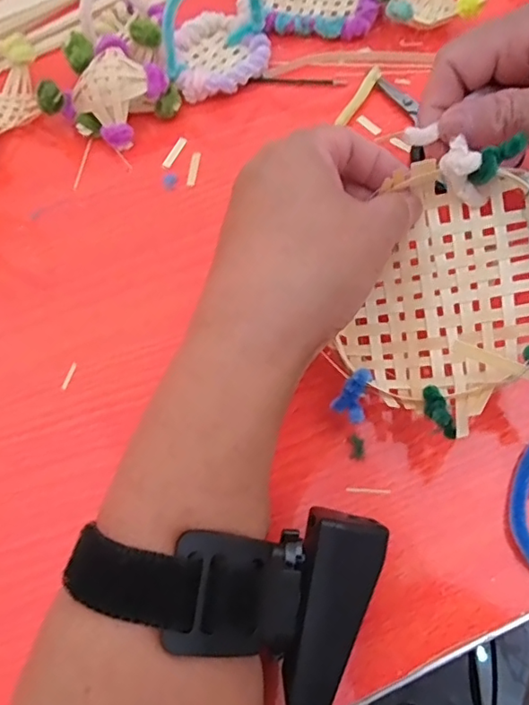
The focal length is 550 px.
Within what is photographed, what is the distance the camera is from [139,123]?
36.4 centimetres

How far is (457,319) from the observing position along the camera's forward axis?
253 millimetres

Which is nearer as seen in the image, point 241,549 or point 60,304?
point 241,549

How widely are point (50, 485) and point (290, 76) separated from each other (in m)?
0.289

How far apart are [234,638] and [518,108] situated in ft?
0.771

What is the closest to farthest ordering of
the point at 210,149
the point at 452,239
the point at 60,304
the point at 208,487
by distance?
the point at 208,487
the point at 452,239
the point at 60,304
the point at 210,149

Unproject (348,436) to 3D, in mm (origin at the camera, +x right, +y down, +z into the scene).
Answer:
(41, 41, 259)

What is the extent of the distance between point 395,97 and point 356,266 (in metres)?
0.202

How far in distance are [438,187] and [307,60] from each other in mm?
171

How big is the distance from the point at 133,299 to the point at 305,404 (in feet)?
0.368

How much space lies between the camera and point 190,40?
384mm

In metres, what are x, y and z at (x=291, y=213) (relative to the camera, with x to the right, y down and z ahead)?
(0.010, -0.047, 0.195)

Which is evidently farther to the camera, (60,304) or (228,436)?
(60,304)

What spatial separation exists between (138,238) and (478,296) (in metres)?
0.189

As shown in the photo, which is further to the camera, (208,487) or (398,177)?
(398,177)

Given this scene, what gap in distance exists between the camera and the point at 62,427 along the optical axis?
277 mm

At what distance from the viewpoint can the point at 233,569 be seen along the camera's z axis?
16.5 centimetres

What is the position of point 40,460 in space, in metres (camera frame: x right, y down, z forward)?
(-0.108, 0.053, 0.271)

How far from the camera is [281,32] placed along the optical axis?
0.386m

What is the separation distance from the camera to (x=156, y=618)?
0.158 m

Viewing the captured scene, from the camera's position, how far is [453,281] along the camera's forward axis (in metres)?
0.255

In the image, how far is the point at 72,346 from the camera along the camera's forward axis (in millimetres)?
298

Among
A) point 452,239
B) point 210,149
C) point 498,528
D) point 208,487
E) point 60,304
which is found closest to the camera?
point 208,487
